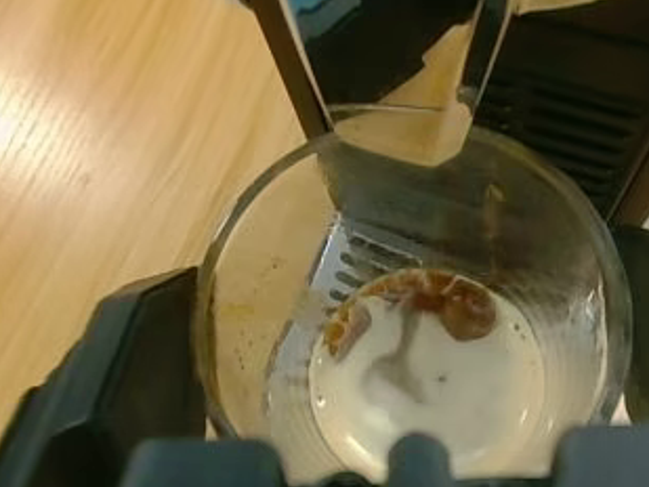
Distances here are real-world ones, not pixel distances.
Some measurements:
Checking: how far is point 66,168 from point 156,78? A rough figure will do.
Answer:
5cm.
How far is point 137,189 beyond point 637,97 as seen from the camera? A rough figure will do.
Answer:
15cm.
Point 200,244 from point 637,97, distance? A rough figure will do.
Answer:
17cm.
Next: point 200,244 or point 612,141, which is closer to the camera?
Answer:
Point 612,141.
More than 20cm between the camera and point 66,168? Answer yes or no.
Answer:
Yes.
